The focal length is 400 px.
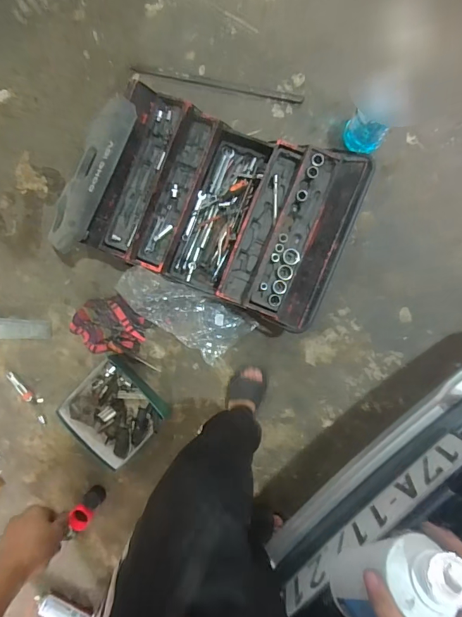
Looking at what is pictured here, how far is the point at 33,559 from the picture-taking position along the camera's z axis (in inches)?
20.25

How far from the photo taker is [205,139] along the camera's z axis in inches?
45.44

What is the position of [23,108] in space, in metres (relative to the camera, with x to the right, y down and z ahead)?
(-0.713, -0.687, 1.375)

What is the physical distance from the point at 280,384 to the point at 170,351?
1.223 feet

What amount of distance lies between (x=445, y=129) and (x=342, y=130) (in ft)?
1.024

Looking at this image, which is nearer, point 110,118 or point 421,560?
point 421,560

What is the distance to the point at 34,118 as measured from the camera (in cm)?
137.5

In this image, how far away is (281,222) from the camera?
1089 millimetres

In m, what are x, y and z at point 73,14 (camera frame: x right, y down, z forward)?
(-0.524, -0.977, 1.332)

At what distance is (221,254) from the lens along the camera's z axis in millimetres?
1232

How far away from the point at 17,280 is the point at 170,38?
939mm

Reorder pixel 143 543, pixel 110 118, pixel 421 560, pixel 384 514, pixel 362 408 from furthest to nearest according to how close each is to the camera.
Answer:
pixel 362 408
pixel 110 118
pixel 384 514
pixel 143 543
pixel 421 560

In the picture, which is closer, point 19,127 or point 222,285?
point 222,285

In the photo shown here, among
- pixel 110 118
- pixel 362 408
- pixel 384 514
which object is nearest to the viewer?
pixel 384 514

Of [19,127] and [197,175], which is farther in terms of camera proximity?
[19,127]

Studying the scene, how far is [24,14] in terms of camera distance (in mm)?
1329

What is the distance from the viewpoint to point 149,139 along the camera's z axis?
3.712 feet

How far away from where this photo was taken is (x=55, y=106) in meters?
1.369

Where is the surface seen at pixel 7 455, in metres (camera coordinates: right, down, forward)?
(-0.765, 0.502, 1.370)

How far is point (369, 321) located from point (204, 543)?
911mm

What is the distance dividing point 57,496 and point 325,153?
1382 mm

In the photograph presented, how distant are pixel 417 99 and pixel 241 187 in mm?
596

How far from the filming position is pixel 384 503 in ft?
2.556
